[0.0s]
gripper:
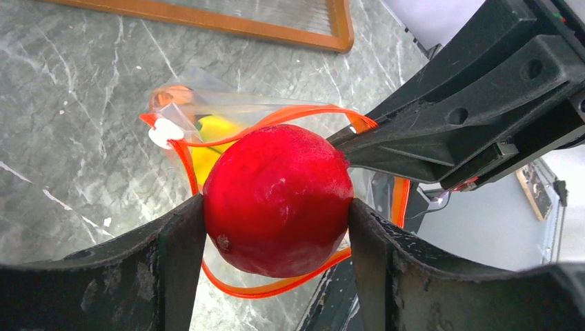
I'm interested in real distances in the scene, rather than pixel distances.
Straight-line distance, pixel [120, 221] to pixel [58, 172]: 7.4 centimeters.
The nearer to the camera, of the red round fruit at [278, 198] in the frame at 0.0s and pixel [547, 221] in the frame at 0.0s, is the red round fruit at [278, 198] in the frame at 0.0s.
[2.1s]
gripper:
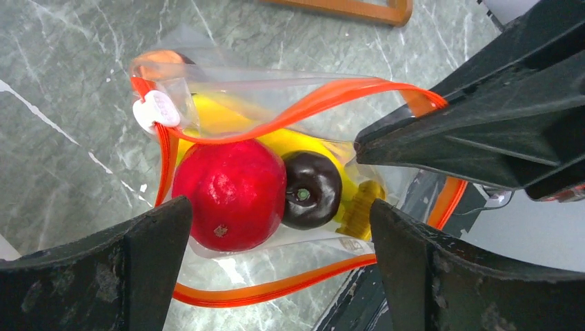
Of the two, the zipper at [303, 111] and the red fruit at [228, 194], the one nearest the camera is the zipper.
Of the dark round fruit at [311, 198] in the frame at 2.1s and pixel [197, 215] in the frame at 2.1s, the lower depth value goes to pixel [197, 215] in the frame at 2.1s.
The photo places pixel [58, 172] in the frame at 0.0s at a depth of 29.0 centimeters.
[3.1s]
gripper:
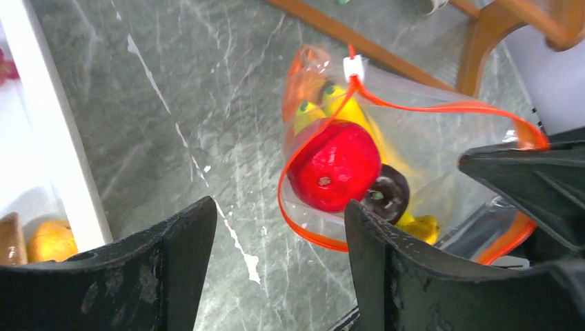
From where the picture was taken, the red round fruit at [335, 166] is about 20.8 centimeters away.
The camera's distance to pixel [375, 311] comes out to 9.2 centimeters.
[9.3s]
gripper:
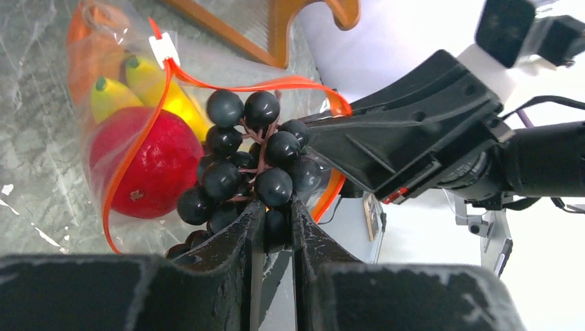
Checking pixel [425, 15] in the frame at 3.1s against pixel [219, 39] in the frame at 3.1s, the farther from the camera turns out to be pixel [425, 15] in the frame at 3.1s.
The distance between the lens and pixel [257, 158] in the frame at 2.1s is 16.4 centimeters.
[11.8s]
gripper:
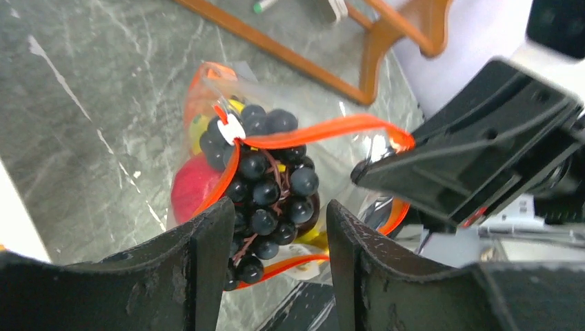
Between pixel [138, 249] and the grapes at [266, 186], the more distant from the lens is the grapes at [266, 186].
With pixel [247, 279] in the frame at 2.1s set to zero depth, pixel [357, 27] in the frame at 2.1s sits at 8.9 centimeters.
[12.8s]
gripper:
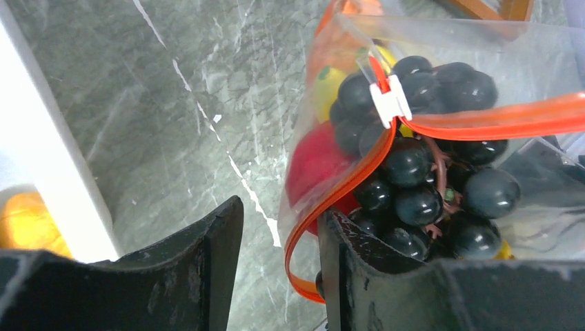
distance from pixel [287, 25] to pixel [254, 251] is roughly 23.4 centimeters
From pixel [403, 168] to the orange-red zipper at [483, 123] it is 3.5 centimeters.
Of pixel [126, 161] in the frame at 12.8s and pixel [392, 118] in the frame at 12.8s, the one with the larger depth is pixel [126, 161] in the frame at 12.8s.
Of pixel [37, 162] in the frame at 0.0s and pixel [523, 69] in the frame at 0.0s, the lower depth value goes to pixel [523, 69] in the frame at 0.0s.
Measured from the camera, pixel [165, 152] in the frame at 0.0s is 33.9 centimeters away.
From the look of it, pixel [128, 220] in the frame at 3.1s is 32.0 centimeters from the camera.
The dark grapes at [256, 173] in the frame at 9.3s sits 15.0 centimeters from the camera.
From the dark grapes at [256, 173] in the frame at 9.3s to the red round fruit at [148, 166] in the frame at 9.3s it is 8.9 centimeters.
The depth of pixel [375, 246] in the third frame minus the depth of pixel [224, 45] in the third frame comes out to -28.1 centimeters.
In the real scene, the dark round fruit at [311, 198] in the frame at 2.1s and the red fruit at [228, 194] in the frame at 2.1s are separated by 6.3 centimeters, point to point.
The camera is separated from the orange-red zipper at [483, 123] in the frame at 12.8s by 10.0 centimeters.
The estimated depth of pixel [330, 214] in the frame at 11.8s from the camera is 13.0 centimeters.
